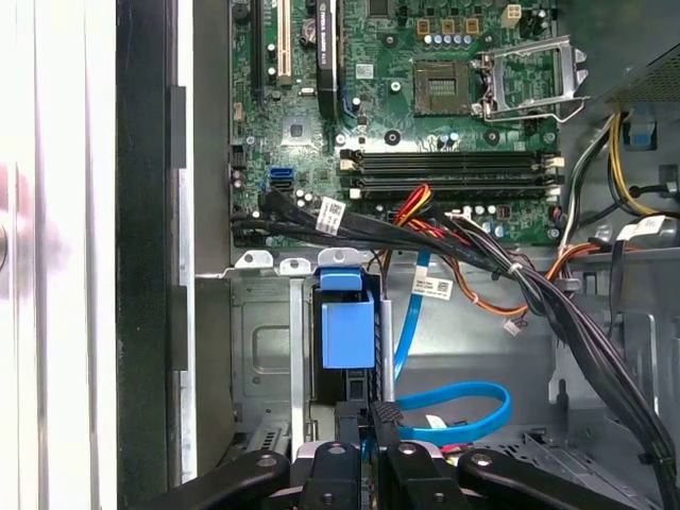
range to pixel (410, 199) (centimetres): 25.2
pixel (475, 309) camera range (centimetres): 32.5
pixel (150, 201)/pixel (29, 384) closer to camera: pixel (150, 201)
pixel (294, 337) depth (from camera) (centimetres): 17.1
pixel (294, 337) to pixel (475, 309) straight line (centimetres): 19.8
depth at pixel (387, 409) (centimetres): 15.3
